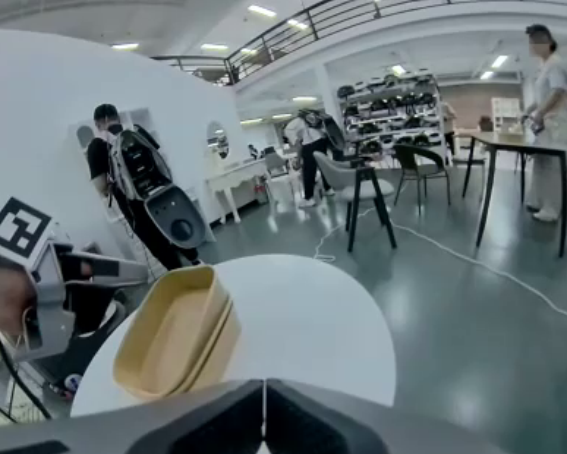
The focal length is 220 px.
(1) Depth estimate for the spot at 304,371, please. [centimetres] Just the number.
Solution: 21.5
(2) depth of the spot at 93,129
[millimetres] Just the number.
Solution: 1849
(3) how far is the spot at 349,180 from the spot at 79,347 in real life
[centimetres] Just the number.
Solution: 211.5
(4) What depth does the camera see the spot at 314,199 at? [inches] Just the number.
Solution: 125.8
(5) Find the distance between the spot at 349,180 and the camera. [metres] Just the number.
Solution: 1.523
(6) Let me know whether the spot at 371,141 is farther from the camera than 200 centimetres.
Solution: yes
